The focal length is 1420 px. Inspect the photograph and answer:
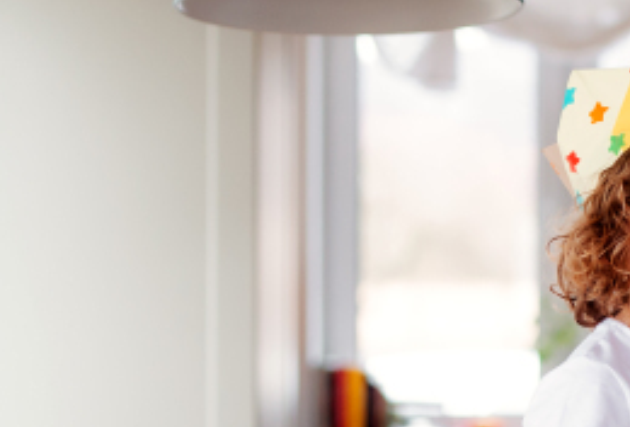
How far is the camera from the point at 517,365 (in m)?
4.35

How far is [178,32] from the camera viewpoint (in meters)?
3.01

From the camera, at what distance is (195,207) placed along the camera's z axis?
9.78ft

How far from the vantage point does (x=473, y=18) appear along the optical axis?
1.86 metres

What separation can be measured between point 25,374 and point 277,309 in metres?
0.58

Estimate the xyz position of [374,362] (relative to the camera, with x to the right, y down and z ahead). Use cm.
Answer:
(18, 46, 442)

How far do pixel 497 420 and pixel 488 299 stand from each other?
38 centimetres

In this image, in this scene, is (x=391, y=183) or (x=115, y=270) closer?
(x=115, y=270)

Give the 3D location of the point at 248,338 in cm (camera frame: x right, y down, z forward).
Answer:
(-14, 26, 294)

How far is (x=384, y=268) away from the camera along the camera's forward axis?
14.5 ft

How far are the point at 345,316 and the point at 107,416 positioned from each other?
1540mm

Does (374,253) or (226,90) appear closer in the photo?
(226,90)

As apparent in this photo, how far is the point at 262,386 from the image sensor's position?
3025mm

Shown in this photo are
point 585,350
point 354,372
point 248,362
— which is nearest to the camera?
point 585,350

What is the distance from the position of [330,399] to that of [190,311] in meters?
1.37

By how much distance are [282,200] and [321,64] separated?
3.82 feet

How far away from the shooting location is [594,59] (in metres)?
4.24

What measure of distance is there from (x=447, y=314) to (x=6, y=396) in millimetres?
1740

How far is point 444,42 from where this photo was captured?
411 centimetres

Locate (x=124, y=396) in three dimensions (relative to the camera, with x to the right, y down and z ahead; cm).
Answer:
(-39, 38, 297)

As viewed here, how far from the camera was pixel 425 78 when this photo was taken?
413cm

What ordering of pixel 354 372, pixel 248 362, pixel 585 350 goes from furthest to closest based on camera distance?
pixel 354 372
pixel 248 362
pixel 585 350

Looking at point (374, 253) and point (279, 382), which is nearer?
point (279, 382)
